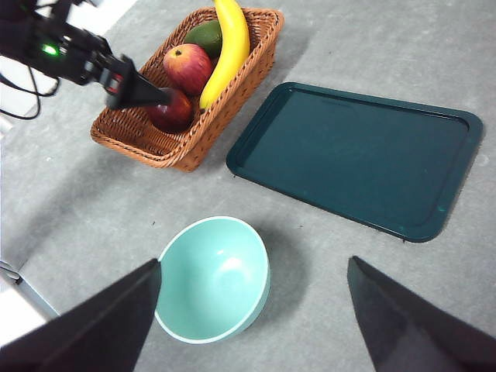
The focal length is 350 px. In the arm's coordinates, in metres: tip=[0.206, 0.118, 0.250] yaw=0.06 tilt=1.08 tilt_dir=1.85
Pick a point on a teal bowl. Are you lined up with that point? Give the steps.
Teal bowl: at (215, 269)
Spot straight below the gripper: below the picture
Error right in the picture ≈ -0.128 m
Error up in the picture ≈ 0.110 m
Picture right, in the arm's axes = (cos(yaw), sin(yaw)) = (cos(0.06), sin(0.06)) = (0.998, 0.060)
Picture up, in the arm's axes = (-sin(yaw), cos(yaw)) = (-0.060, 0.998)
Move = error right · picture right + error up · picture up = -0.128 · (0.998, 0.060) + 0.110 · (-0.060, 0.998) = (-0.134, 0.102) m
Goal = tip + move = (0.206, 0.118) + (-0.134, 0.102) = (0.072, 0.220) m
Distance to move = √((-0.134)² + 0.102²) = 0.168 m
Lined up (within 0.02 m)? 0.168 ≥ 0.02, so no
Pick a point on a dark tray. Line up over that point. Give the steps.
Dark tray: at (383, 163)
Spot straight below the gripper: below the picture
Error right in the picture ≈ 0.068 m
Error up in the picture ≈ 0.204 m
Picture right, in the arm's axes = (cos(yaw), sin(yaw)) = (cos(0.06), sin(0.06)) = (0.998, 0.060)
Picture up, in the arm's axes = (-sin(yaw), cos(yaw)) = (-0.060, 0.998)
Move = error right · picture right + error up · picture up = 0.068 · (0.998, 0.060) + 0.204 · (-0.060, 0.998) = (0.056, 0.208) m
Goal = tip + move = (0.206, 0.118) + (0.056, 0.208) = (0.262, 0.326) m
Distance to move = √(0.056² + 0.208²) = 0.215 m
Lined up to begin with (within 0.02 m)? 0.215 ≥ 0.02, so no
